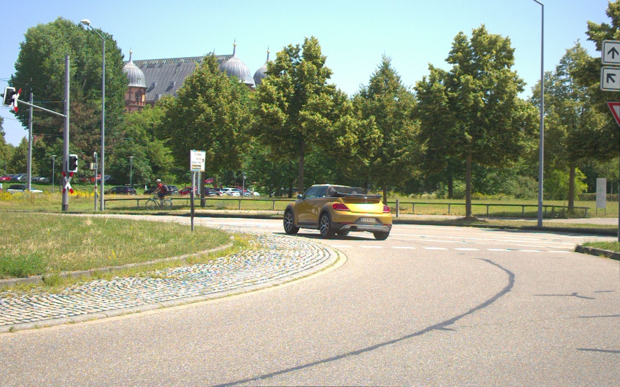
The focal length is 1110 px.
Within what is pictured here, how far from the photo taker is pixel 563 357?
9.64 meters

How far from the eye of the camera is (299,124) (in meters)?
57.3

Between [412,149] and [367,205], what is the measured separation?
34884 millimetres

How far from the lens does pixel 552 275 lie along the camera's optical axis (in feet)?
60.1

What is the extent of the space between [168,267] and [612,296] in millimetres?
6376

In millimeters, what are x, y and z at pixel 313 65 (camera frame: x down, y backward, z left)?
(-6367, -57097, -277)

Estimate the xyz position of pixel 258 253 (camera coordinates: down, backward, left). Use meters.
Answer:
(1.13, -19.64, 0.89)

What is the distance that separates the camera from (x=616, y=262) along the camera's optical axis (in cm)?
2214

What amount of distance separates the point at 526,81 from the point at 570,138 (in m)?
4.85

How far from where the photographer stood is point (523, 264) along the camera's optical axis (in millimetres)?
20660

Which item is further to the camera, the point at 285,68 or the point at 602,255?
the point at 285,68

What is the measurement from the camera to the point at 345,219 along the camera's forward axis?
28.2 meters

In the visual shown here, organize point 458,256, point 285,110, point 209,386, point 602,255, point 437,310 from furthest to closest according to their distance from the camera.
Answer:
point 285,110 → point 602,255 → point 458,256 → point 437,310 → point 209,386

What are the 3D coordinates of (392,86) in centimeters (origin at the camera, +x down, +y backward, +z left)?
(-594, -6442, -492)

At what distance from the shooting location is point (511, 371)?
886cm

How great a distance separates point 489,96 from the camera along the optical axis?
1965 inches

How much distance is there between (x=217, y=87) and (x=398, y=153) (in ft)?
44.8

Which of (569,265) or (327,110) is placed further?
(327,110)

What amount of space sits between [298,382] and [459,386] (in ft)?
3.86

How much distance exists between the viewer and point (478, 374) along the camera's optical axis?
8659 mm

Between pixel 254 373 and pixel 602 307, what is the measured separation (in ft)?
21.6

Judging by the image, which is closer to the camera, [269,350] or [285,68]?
[269,350]

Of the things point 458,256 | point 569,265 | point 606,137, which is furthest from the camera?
point 606,137
